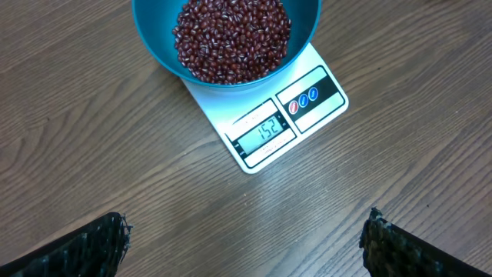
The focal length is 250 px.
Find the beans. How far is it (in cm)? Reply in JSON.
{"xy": [230, 38], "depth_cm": 26.2}
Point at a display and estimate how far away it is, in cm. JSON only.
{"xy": [264, 131], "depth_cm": 29.0}
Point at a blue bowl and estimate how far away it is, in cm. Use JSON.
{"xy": [154, 31], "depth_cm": 24.2}
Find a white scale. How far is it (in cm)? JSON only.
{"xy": [230, 108], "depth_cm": 28.9}
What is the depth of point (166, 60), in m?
0.234
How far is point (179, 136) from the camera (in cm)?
30.5
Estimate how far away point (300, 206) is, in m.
0.297
